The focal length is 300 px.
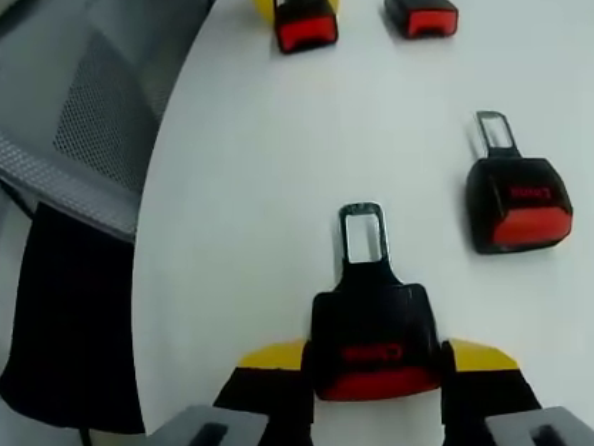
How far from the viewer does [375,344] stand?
108mm

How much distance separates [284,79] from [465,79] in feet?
0.473

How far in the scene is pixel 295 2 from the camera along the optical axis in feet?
0.738

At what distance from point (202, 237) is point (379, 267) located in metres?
0.101

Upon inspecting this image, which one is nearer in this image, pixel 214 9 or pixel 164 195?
pixel 164 195

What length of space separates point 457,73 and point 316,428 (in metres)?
0.258

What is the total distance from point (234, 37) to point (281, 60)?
0.088 meters

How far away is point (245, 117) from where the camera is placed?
0.209 meters

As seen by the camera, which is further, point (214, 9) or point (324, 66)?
point (214, 9)

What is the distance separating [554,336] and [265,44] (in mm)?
321

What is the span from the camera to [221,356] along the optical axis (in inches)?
5.51

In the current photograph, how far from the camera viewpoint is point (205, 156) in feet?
0.655

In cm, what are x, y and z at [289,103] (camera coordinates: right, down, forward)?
(-0.8, -8.6, 20.7)

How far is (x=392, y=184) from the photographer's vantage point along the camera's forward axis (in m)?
0.161

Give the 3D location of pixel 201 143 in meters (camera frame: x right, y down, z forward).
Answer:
(-0.071, -0.056, 0.207)

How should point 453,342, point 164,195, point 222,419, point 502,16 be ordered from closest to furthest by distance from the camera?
point 222,419 < point 453,342 < point 164,195 < point 502,16

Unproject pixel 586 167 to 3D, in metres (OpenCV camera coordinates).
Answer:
(0.199, -0.040, 0.136)

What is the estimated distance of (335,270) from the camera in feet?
0.484

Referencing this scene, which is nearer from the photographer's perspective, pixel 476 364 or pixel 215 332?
pixel 476 364

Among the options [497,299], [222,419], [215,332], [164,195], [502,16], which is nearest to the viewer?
[222,419]

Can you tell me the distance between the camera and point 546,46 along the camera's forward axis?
0.200m

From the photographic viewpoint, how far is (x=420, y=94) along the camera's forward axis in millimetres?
188

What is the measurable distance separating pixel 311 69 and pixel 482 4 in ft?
0.834
